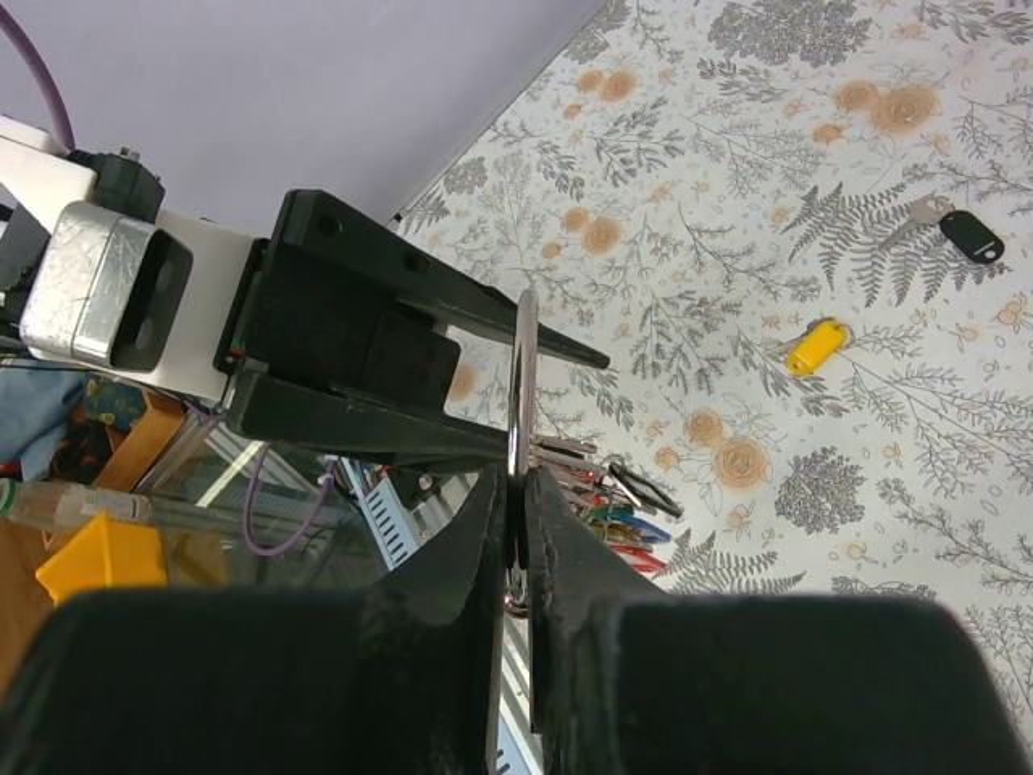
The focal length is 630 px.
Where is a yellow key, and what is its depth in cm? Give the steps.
Location: (830, 335)
Endpoints: (790, 370), (841, 324)
Span in the image = sqrt((841 - 790)^2 + (370 - 324)^2) = 69 px
Actual span: about 5.0 cm
Distance = focal length * actual span / span in the image = 630 * 5.0 / 69 = 45.7 cm
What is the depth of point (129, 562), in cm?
74.8
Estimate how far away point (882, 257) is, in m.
0.472
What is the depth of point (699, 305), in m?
0.536
